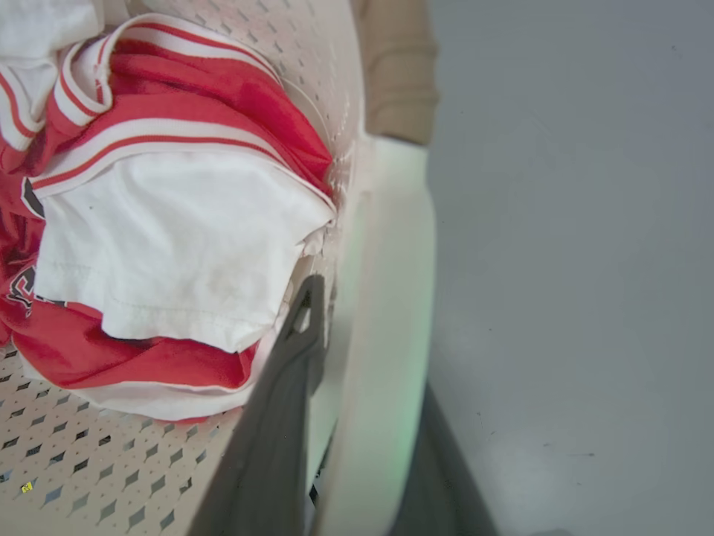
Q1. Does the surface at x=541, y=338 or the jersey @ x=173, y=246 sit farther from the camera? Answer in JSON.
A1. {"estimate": "surface at x=541, y=338"}

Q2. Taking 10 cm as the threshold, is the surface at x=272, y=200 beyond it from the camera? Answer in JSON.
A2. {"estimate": true}

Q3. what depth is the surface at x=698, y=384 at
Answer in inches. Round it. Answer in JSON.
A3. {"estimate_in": 12}

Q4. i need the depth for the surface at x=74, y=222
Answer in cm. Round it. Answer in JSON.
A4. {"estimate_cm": 16}

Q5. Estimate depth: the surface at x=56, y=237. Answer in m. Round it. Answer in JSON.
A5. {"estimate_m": 0.16}

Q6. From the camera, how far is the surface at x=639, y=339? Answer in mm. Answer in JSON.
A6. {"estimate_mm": 307}

